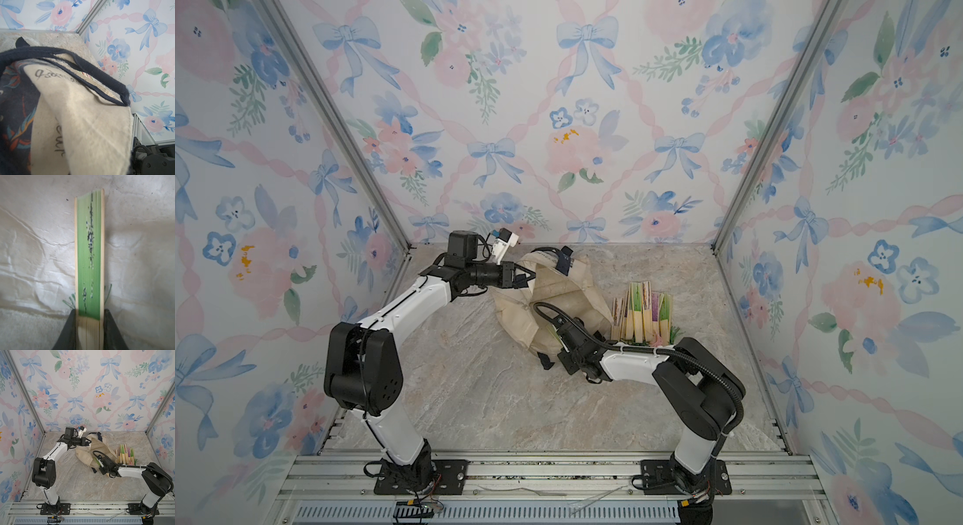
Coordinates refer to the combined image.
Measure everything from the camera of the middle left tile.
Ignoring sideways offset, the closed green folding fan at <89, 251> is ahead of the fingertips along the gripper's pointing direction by 21 mm.
